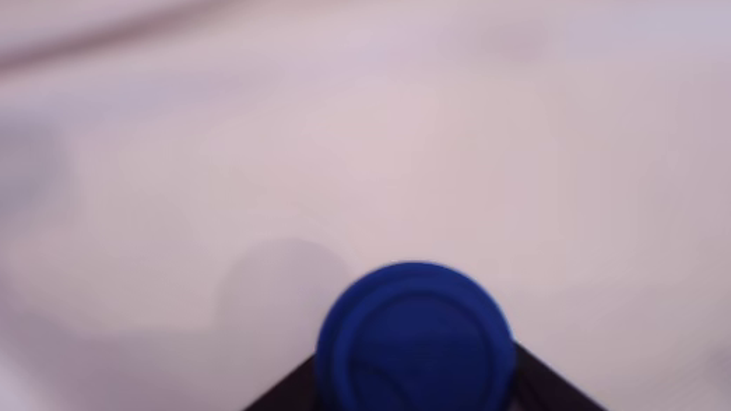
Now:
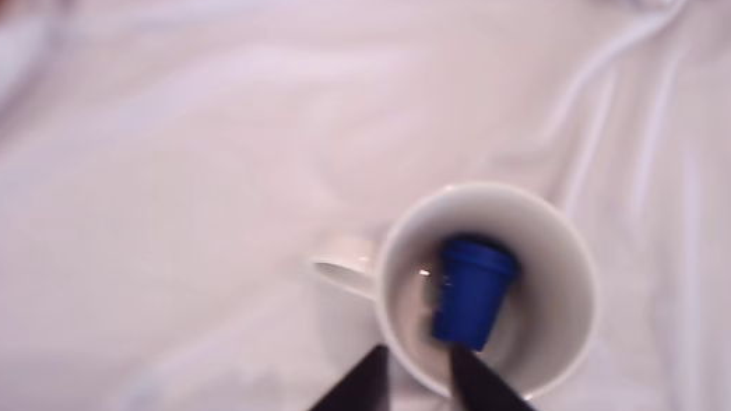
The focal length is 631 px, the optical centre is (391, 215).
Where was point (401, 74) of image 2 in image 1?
out of view
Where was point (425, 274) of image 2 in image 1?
out of view
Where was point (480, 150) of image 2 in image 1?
out of view
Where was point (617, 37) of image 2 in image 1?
out of view
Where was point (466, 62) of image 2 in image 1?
out of view
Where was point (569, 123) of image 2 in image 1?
out of view
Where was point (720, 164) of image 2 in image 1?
out of view
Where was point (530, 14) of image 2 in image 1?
out of view
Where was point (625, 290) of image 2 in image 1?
out of view
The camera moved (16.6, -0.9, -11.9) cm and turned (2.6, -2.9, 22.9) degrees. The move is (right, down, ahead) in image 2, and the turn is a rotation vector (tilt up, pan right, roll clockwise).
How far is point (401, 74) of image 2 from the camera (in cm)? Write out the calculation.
In image 1: out of view, so can't triangulate
Estimated depth ≈ 34.7 cm
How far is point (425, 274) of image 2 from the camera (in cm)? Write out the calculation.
In image 1: out of view, so can't triangulate
Estimated depth ≈ 31.3 cm
